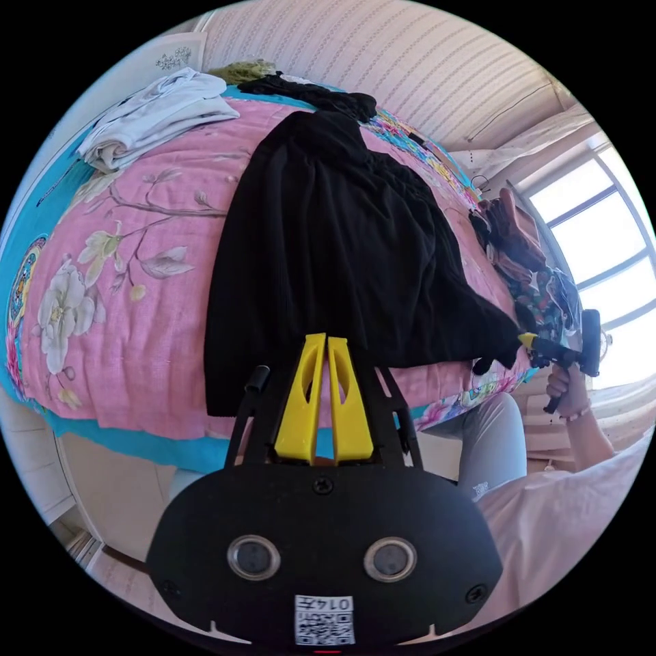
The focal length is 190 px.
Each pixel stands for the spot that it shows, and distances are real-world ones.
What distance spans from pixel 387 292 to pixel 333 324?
0.299ft

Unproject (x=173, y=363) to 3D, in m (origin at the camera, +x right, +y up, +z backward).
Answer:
(-0.132, -0.024, -0.129)

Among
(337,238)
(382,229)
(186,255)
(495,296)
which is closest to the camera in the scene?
(186,255)

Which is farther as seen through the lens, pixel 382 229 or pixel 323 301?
pixel 382 229

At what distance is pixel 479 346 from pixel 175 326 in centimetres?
42.2

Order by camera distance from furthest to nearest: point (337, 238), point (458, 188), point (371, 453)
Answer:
point (458, 188) > point (337, 238) > point (371, 453)

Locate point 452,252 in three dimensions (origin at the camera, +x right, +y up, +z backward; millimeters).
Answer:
(256, 173, -337)

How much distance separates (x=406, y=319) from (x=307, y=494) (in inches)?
9.05

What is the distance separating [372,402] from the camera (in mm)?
78

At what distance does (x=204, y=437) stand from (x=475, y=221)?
93.9 cm

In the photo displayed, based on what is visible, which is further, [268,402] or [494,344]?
[494,344]

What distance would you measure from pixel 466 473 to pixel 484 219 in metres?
0.851

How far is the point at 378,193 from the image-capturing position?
282 millimetres

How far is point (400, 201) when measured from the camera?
300 millimetres

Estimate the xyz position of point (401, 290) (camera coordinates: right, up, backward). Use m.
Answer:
(0.095, 0.060, -0.244)

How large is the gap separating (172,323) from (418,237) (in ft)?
1.164

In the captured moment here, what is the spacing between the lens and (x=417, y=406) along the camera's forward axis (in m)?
0.240

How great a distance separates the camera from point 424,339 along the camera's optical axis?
245mm

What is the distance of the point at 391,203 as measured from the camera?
0.290m

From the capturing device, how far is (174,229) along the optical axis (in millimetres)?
143

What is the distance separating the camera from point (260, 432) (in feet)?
0.210

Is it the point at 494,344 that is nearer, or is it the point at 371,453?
the point at 371,453

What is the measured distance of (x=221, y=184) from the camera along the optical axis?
16.9cm
